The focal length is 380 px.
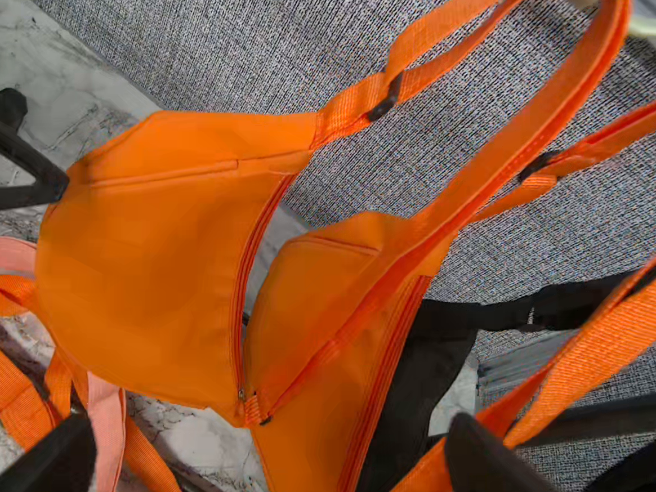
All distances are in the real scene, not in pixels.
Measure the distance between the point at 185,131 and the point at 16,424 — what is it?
331 millimetres

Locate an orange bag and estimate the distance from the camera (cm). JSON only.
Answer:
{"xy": [155, 260], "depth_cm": 21.3}

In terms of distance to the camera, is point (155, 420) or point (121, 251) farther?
point (155, 420)

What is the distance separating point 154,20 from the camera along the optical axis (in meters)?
0.553

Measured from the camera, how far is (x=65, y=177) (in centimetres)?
19.0

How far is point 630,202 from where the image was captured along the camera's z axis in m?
0.537

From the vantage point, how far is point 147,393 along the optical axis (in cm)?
25.0

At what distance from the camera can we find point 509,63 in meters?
0.471

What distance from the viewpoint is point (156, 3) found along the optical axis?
0.536m

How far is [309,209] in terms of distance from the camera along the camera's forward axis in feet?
2.267

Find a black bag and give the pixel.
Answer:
[430, 364]

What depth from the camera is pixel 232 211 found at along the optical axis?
19.8 centimetres

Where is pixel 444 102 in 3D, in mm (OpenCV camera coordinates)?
(150, -179, 520)

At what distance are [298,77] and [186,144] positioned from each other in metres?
0.410

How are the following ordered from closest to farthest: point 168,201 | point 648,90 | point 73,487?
point 73,487
point 168,201
point 648,90

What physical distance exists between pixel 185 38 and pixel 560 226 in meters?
0.614

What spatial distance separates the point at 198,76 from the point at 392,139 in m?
0.328

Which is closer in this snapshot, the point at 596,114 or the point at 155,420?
the point at 155,420

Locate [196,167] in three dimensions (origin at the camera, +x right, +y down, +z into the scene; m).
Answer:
(-0.070, -0.039, 0.189)
